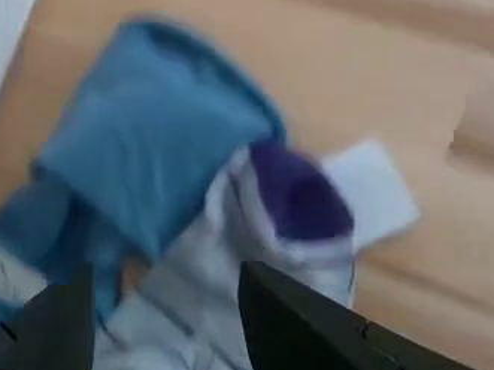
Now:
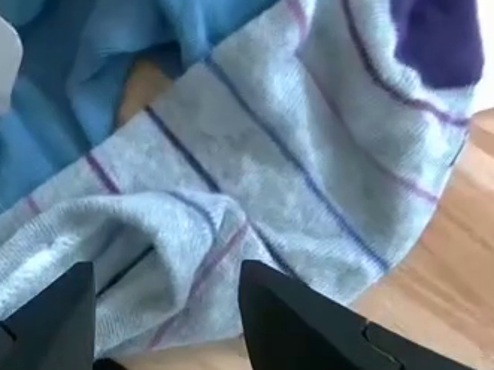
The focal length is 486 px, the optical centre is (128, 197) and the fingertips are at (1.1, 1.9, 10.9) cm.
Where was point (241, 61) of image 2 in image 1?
[182, 259]
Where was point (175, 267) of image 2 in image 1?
out of view
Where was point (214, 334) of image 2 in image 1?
out of view
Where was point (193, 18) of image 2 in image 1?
[146, 236]
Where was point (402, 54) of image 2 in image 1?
[282, 236]
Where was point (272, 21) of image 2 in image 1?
[193, 231]
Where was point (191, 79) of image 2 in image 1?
[157, 272]
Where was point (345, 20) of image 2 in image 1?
[242, 220]
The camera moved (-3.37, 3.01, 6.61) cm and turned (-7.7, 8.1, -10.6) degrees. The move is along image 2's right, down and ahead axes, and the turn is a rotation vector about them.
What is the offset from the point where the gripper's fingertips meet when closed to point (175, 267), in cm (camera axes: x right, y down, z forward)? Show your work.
Match in image 1: out of view, so can't triangulate
Estimated depth: about 11.4 cm
Right of the camera = (x - centre x) * depth / focal length = (175 - 128) * 11.4 / 486 = 1.1 cm
Down from the camera = (y - centre y) * depth / focal length = (267 - 197) * 11.4 / 486 = 1.6 cm
Offset = (right, down, depth) - fingertips = (1.1, 1.6, 11.4) - (1.1, 1.9, 10.9) = (0.0, -0.3, 0.5) cm
Is that point where the fingertips would close? maybe
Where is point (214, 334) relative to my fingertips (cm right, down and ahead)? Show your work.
Match in image 1: out of view, so can't triangulate
Estimated depth: about 12.7 cm
Right of the camera = (x - centre x) * depth / focal length = (214 - 128) * 12.7 / 486 = 2.2 cm
Down from the camera = (y - centre y) * depth / focal length = (334 - 197) * 12.7 / 486 = 3.6 cm
Offset = (right, down, depth) - fingertips = (2.2, 3.6, 12.7) - (1.1, 1.9, 10.9) = (1.1, 1.7, 1.8) cm
Is that point where the fingertips would close? no
